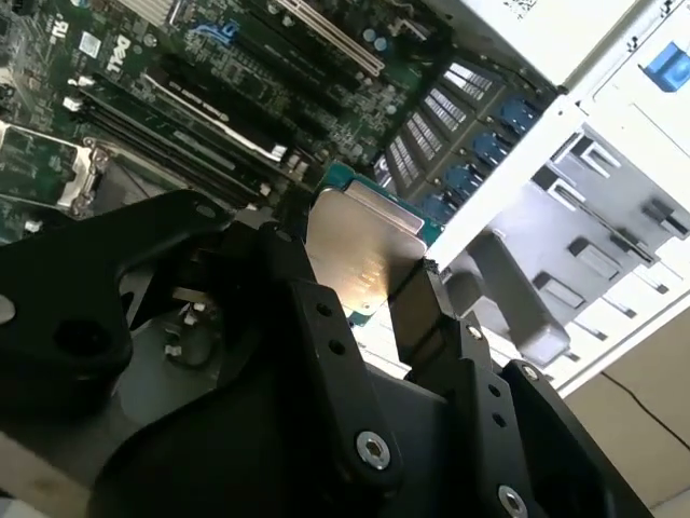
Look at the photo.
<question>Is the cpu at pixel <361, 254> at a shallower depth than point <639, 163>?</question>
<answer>yes</answer>
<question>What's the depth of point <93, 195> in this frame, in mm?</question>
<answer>Looks like 347 millimetres.</answer>
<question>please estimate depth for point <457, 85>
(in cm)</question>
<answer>Point <457, 85> sits about 26.4 centimetres away.</answer>
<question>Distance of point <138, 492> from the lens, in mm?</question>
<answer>Estimated at 51 millimetres.</answer>
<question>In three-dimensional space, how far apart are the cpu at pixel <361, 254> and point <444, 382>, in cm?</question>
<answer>Just about 5.7 centimetres.</answer>
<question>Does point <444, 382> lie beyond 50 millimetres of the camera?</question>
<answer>yes</answer>
